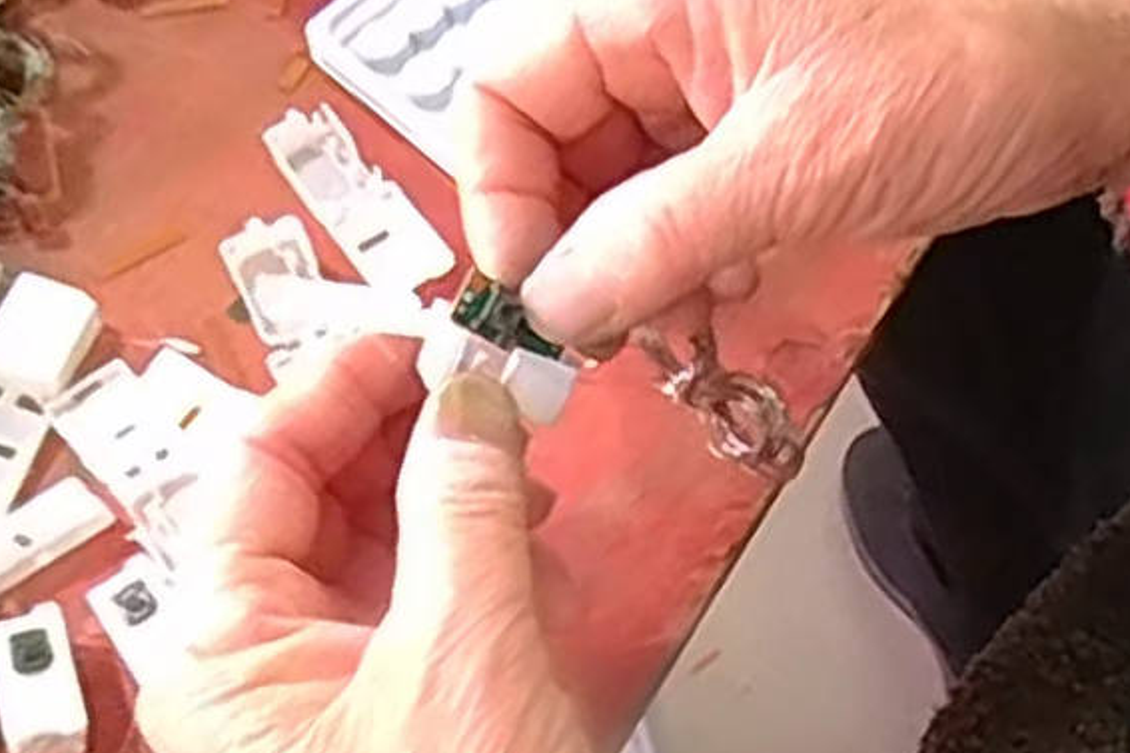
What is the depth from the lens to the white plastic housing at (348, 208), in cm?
33.2
